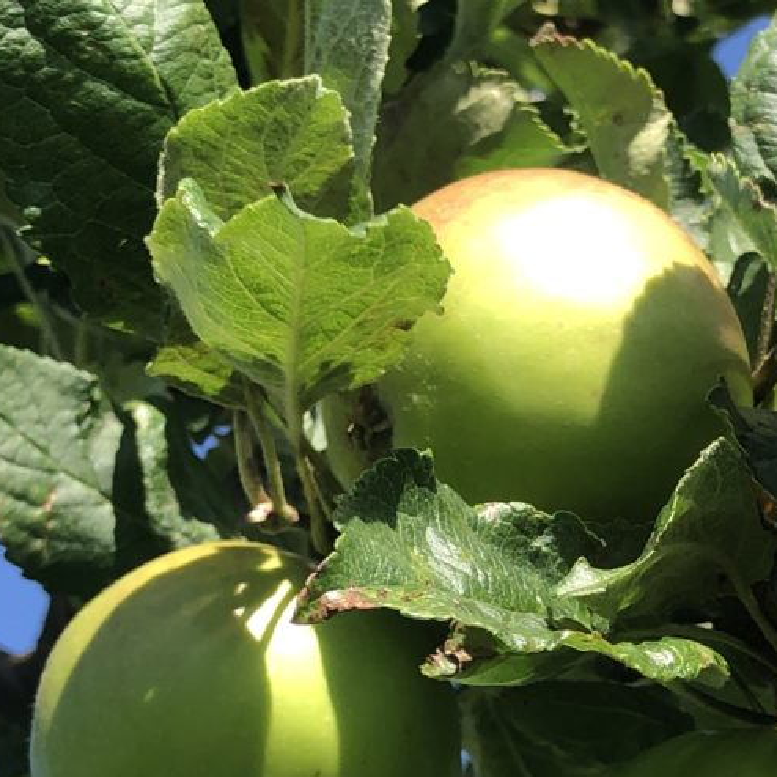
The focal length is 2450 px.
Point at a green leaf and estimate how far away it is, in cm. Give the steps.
Location: (507, 573)
Opposite edges: (338, 540), (722, 659)
Size in pixels = sqrt((722 - 338)**2 + (659 - 540)**2) = 402 px
True size ~ 6.1 cm
Distance = focal length * true size / size in pixels = 2450 * 6.1 / 402 = 37.2 cm
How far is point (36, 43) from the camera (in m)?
0.42
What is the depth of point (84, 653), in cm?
41.9
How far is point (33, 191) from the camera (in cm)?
42.5
